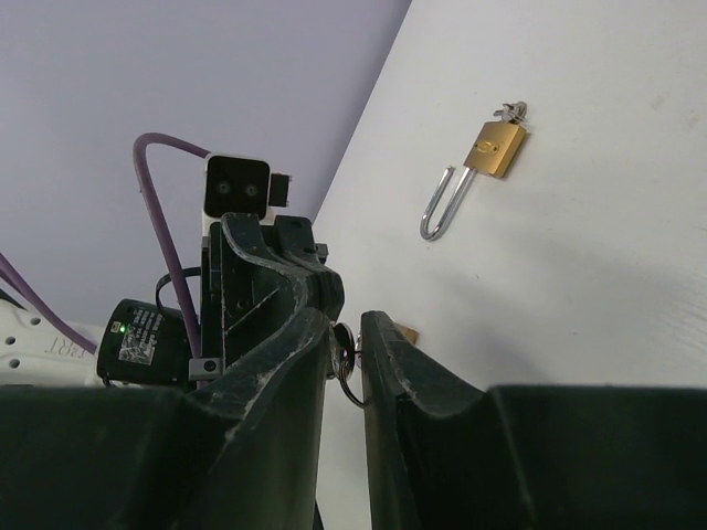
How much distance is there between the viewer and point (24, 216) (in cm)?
72.2

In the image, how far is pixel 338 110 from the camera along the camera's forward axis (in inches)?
32.36

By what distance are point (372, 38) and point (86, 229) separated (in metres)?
0.62

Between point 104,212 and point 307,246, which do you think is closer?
point 307,246

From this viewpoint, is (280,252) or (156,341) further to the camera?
(156,341)

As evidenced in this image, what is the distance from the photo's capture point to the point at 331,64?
31.21 inches

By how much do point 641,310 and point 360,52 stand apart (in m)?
0.72

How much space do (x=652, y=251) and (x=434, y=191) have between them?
0.828 ft

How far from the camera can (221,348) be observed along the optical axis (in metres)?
0.23

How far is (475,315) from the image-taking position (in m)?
0.35

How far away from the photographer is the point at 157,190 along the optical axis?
2.536 ft

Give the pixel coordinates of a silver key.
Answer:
[344,354]

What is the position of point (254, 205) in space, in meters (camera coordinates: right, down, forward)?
(-0.064, -0.037, 0.289)

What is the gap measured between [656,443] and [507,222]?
34.1cm

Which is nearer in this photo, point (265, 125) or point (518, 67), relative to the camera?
point (518, 67)

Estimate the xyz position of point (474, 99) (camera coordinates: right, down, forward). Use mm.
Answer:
(133, -174, 465)

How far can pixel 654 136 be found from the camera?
10.34 inches

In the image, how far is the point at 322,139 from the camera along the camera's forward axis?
82.9 cm
